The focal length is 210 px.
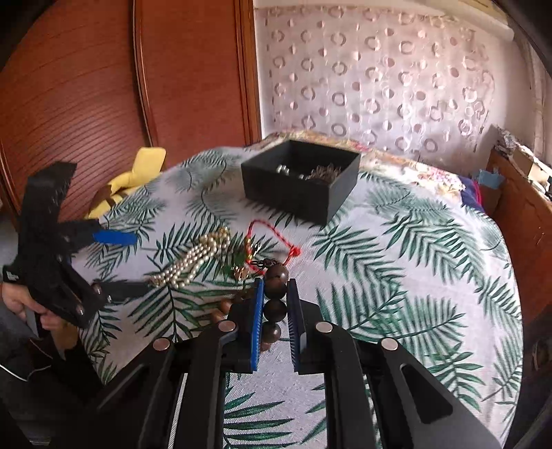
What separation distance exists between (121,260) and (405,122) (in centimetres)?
215.2

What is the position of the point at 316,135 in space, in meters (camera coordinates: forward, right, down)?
(1.379, 0.295, -0.692)

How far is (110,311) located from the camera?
0.556ft

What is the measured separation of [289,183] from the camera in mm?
241

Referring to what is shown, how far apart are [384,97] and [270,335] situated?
2097mm

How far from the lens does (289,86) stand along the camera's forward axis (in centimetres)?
182.4

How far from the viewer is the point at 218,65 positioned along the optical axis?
0.904m

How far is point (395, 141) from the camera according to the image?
1.651 meters

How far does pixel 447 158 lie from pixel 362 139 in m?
0.897

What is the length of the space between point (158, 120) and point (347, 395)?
1071mm

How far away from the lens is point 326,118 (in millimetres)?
1871

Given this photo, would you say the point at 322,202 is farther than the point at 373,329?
Yes

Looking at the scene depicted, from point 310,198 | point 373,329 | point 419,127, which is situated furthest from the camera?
point 419,127

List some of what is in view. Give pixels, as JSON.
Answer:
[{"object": "pearl necklace", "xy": [193, 259]}, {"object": "dark wooden bead bracelet", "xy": [276, 287]}]

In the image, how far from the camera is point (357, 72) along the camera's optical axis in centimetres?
141.1

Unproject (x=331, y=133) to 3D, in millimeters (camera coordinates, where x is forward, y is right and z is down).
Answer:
(1953, 576, -1013)

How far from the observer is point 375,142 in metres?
1.763

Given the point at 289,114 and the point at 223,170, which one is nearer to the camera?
the point at 223,170
